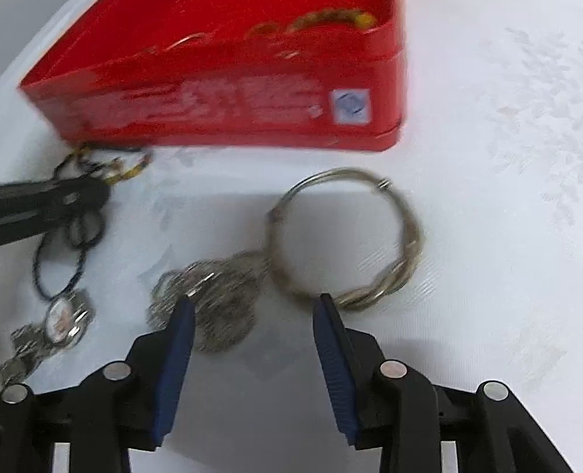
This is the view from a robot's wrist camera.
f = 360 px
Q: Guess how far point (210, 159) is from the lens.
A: approximately 190 mm
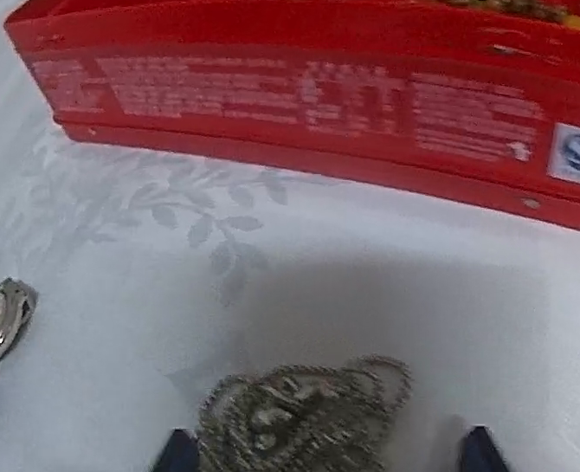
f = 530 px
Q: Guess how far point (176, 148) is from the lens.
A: approximately 208 mm
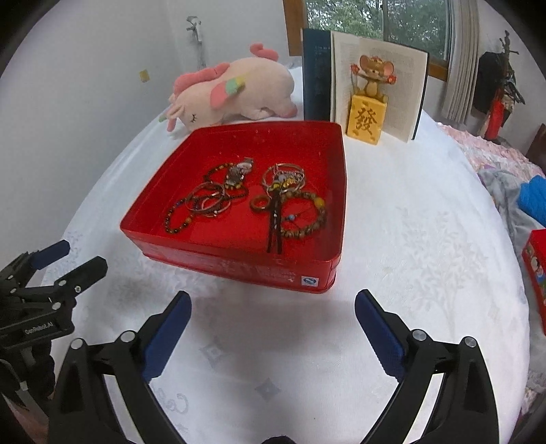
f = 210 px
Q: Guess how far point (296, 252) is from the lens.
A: approximately 229 mm
